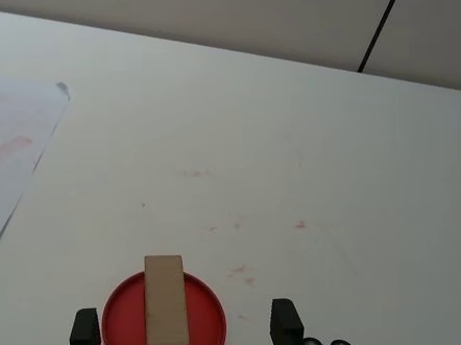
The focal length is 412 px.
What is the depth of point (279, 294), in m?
0.234
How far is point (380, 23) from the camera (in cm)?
37.1
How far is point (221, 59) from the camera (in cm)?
39.0
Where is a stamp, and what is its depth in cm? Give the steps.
Location: (164, 309)
Endpoints: (145, 313), (186, 311)
Size in pixels = √((186 - 145)² + (313 - 311)²) = 41 px
True size ≈ 1.8 cm
Distance = focal length × true size / size in pixels = 412 × 1.8 / 41 = 18.1 cm
